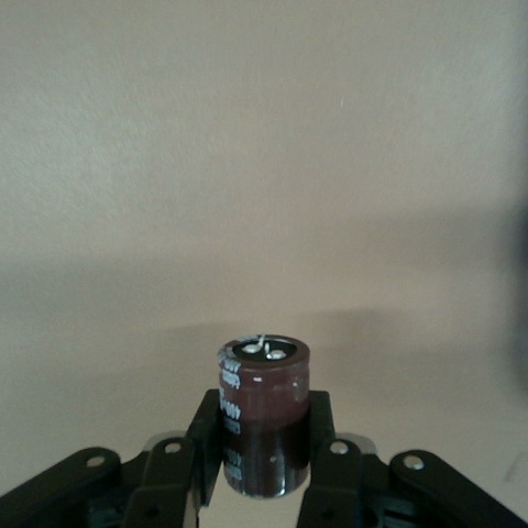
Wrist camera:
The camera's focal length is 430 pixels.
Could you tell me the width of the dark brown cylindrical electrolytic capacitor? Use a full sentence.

The dark brown cylindrical electrolytic capacitor is roughly 2.7 centimeters across.

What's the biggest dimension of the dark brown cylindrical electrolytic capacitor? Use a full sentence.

In the real world, the longest dimension of the dark brown cylindrical electrolytic capacitor is about 5.2 centimeters.

